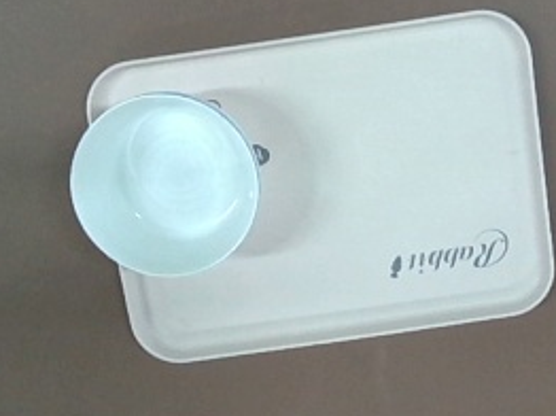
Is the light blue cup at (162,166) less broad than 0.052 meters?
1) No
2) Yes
1) No
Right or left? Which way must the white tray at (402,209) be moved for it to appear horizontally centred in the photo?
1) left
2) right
1) left
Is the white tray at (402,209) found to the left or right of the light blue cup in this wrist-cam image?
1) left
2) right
2) right
